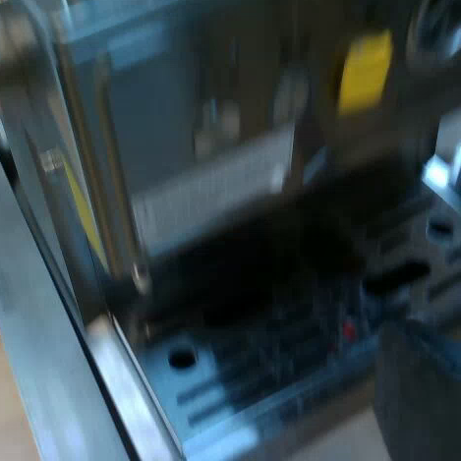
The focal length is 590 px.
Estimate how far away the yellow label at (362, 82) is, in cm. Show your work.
Actual span ≈ 3.2 cm
Edge pixels: (357, 112), (372, 35)
Apparent span = √((372 - 357)² + (112 - 35)²) = 78 px
Distance from the camera = focal length × actual span / apparent span = 590 × 3.2 / 78 = 24.2 cm
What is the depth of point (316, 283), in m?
0.429
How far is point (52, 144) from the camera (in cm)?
24.4
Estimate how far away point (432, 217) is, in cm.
45.6
